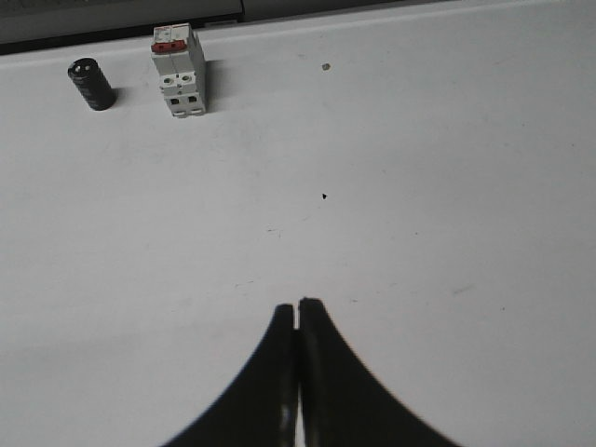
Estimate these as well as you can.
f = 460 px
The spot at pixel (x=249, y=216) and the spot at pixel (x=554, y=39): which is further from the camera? Farther: the spot at pixel (x=554, y=39)
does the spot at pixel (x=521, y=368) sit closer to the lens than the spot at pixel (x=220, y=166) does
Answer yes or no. Yes
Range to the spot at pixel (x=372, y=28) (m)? About 0.525m from the camera.
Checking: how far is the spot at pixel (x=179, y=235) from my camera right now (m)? 0.404m.
